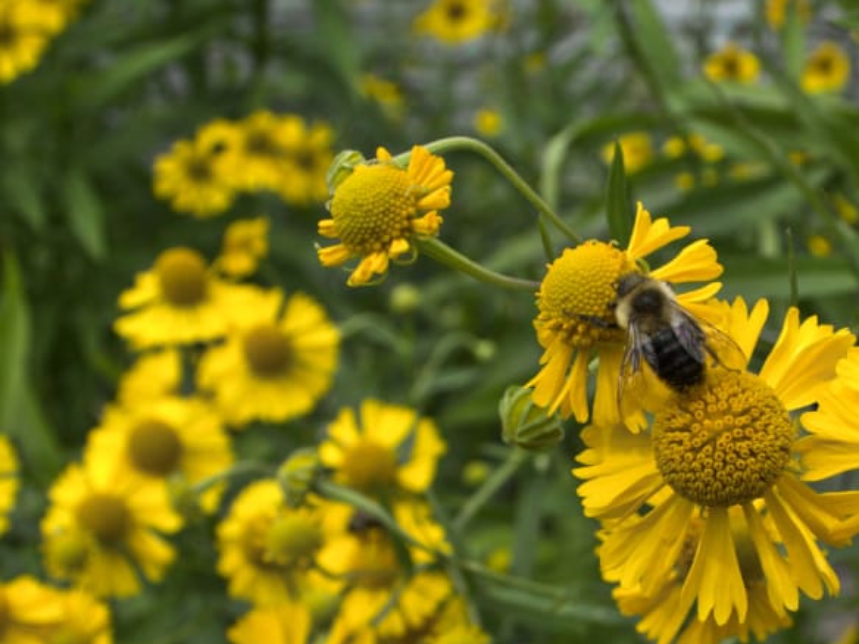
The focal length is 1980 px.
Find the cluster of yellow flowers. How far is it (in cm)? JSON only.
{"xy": [246, 162], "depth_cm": 62.7}
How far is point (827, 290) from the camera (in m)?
0.417
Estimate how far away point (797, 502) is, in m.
0.285
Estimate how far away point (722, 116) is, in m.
0.492
